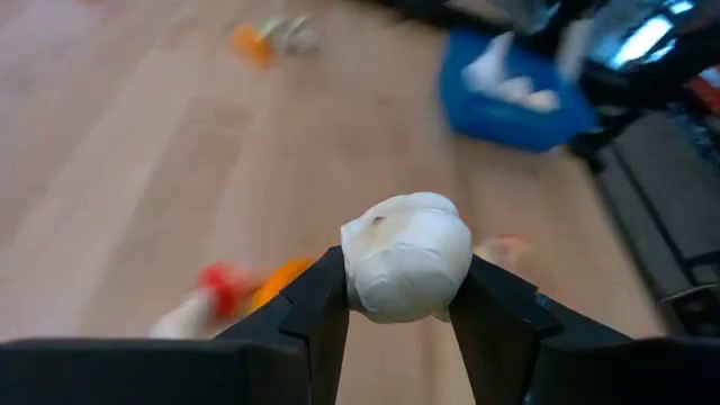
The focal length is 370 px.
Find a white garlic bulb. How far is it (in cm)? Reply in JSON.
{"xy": [405, 255], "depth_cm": 8.4}
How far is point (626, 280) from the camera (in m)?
0.330
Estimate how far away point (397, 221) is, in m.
0.091
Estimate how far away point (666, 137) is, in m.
2.350
